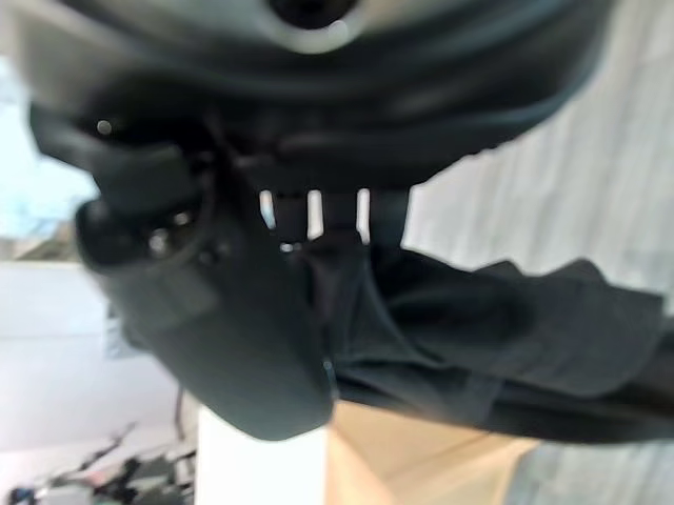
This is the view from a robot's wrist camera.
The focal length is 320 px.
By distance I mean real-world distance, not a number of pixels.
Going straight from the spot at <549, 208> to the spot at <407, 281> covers 0.822m.
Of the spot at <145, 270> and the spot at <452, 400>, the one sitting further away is the spot at <452, 400>.
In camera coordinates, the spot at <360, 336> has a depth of 0.084m.
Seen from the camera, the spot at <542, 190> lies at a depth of 0.761m.
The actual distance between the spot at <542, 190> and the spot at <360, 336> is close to 0.856m.
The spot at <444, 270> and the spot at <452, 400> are 0.039m apart.
